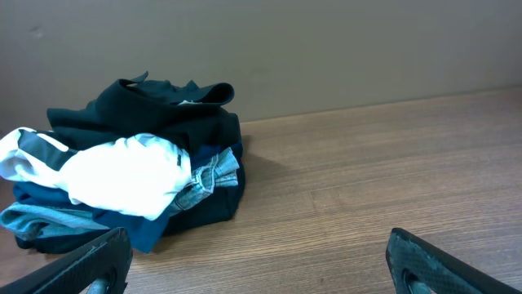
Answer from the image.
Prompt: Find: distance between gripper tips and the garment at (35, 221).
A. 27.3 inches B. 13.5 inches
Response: B

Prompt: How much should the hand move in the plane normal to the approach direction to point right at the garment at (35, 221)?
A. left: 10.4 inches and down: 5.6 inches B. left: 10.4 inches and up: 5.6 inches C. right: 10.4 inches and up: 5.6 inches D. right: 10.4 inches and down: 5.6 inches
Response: A

